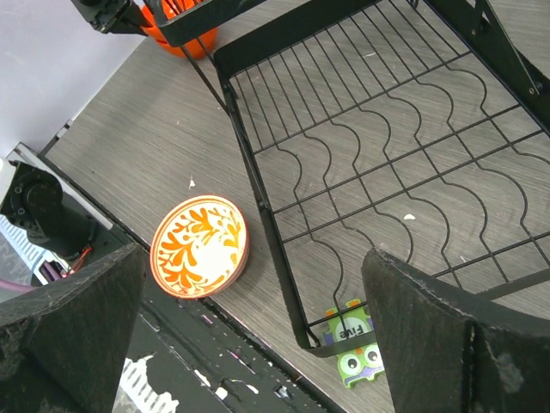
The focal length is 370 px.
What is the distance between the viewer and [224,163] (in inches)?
19.74

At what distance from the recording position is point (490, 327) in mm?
72

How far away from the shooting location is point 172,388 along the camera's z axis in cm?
38.7

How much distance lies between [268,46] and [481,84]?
0.887 ft

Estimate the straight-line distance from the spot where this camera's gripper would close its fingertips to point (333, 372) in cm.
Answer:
25.0

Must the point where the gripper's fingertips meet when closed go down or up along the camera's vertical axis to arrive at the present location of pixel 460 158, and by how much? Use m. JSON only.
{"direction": "up", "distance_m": 0.068}

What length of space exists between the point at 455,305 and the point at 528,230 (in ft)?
1.022

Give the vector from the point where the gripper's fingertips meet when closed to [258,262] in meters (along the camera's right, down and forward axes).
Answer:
(-0.010, 0.044, 0.273)

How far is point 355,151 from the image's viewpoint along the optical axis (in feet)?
1.389

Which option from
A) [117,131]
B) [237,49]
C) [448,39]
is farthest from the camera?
[117,131]

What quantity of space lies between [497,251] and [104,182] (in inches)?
20.48

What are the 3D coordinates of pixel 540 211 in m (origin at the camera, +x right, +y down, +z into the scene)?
(0.238, 0.004, 0.341)

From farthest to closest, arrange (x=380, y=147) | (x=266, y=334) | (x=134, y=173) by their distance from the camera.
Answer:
(x=134, y=173) → (x=380, y=147) → (x=266, y=334)

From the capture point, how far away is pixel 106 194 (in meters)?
0.551

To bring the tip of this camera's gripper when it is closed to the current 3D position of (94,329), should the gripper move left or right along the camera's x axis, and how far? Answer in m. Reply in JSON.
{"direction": "left", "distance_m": 0.042}

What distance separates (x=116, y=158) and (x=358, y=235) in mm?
400

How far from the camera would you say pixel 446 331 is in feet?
0.279

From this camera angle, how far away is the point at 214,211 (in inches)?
16.68

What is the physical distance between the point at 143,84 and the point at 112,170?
17.1cm

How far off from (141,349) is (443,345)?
40.5cm

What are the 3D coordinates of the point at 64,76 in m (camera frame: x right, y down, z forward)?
(-0.406, -0.251, 0.699)

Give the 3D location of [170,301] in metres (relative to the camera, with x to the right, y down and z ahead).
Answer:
(-0.125, 0.113, 0.436)

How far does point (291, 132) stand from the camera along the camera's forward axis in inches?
18.38

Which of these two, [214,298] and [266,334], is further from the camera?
[214,298]

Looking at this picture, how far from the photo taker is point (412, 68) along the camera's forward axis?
0.447 m

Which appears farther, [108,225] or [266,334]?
[108,225]
